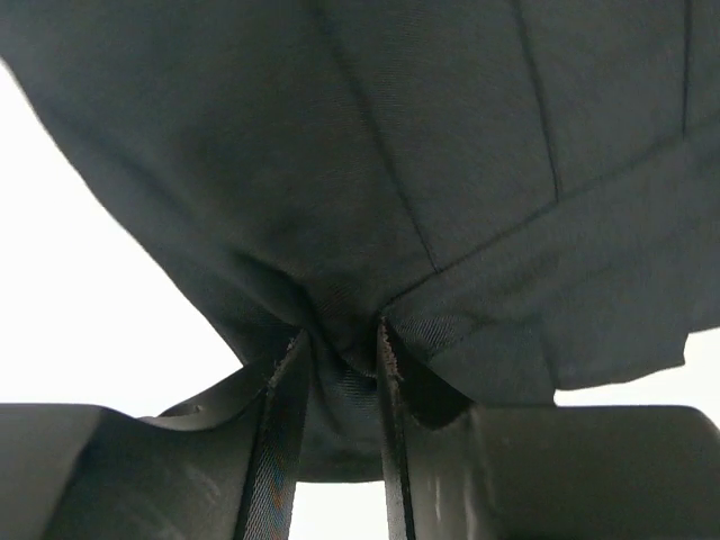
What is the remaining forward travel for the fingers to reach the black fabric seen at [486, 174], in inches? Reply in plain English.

Projected onto the approach axis, the distance from the fingertips to the black fabric seen at [486, 174] comes to 1.1 inches.

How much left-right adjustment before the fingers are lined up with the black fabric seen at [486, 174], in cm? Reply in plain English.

The left/right gap between the gripper fingers and the black fabric seen at [486, 174] measures 4.5 centimeters to the right.

